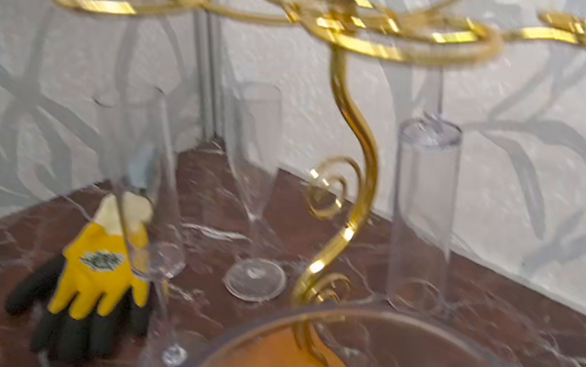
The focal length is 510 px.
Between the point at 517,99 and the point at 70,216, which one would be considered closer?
the point at 517,99

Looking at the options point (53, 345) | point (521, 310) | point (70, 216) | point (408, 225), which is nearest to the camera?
point (408, 225)

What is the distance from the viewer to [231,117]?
48.9 cm

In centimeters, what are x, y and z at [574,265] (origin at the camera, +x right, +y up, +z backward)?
(34.0, -9.2, -57.6)

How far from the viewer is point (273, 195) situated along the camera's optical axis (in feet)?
2.453

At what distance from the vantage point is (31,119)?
750mm

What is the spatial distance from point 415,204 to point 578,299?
1.197 feet

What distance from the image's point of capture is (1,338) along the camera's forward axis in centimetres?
51.1

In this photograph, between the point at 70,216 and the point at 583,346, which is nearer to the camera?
the point at 583,346

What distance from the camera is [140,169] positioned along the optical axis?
38.1 cm

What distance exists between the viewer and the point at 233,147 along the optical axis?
19.80 inches

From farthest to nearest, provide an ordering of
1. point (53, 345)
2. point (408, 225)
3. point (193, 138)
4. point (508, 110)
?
point (193, 138) > point (508, 110) > point (53, 345) > point (408, 225)

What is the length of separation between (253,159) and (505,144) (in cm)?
31.2

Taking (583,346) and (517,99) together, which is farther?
(517,99)

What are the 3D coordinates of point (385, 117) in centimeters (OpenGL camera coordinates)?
(13.2, 8.5, -70.8)

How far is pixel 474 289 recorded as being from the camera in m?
0.575

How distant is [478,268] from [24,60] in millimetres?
647

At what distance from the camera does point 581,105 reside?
525mm

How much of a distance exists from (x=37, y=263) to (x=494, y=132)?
55.7 centimetres

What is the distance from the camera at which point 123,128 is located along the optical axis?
1.205 feet

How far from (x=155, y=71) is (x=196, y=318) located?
46.3 cm

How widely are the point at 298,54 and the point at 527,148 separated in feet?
1.204

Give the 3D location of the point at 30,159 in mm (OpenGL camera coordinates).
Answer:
(-371, 29, -765)
